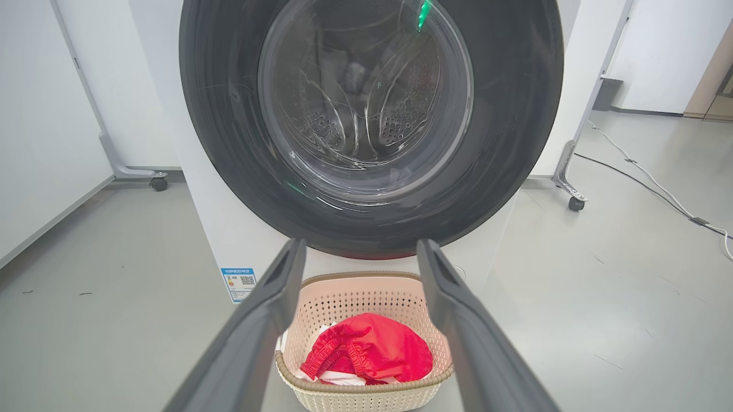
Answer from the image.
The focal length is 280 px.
Q: What distance is the clothes located at <373, 352> from the camera at?
A: 434 millimeters
Q: What distance is point <580, 79> from the camera at?
A: 910 millimeters
Q: What distance is point <216, 135> from the camera at?
A: 381 millimeters
Q: What distance is point <235, 30> from the camera at?
A: 329 millimeters
Q: What distance is point <267, 118> from the camera at?
A: 417 millimeters
Q: What distance is point <122, 253> from the camera at?
A: 769 millimeters
Q: Determine whether point <96, 245> or point <146, 198> is closer to the camera.
A: point <96, 245>
Q: what is distance between point <96, 245> and point <580, 79>
A: 1598 millimeters
